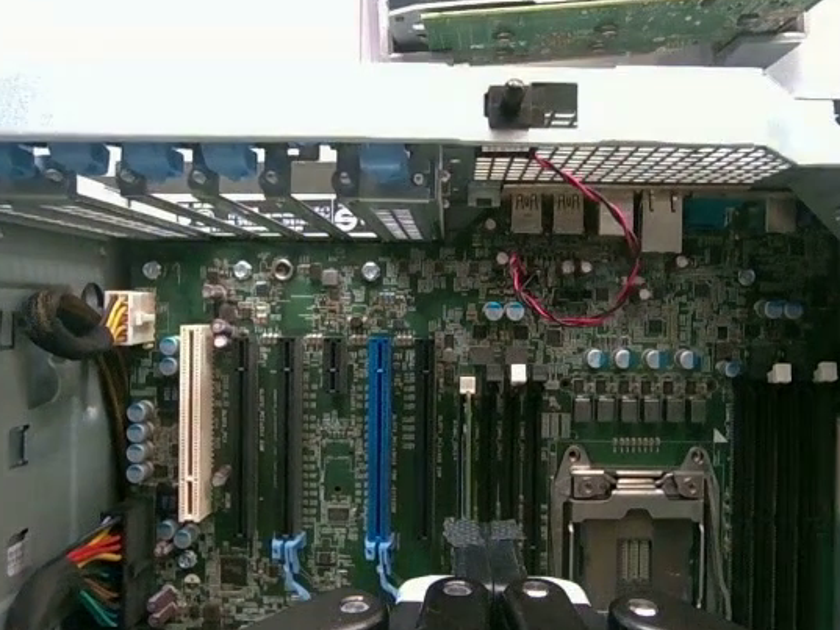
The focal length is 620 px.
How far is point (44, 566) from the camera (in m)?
0.226
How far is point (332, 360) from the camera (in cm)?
27.3
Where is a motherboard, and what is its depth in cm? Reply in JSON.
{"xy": [365, 410], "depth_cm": 28.1}
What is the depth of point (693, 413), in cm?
27.4
